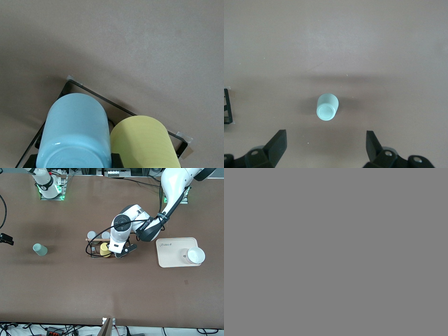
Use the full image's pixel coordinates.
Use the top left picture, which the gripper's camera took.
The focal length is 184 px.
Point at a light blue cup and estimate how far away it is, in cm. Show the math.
Pixel: (73, 152)
Endpoints: (39, 147), (110, 147)
Apparent size = 110 - 39 = 71 px
Actual size ≈ 5.4 cm
Depth = focal length × actual size / apparent size = 184 × 5.4 / 71 = 14.0 cm
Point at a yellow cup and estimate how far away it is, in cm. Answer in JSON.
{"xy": [147, 147], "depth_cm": 17.9}
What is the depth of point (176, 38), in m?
0.28
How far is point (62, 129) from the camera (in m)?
0.14
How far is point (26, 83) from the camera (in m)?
0.30
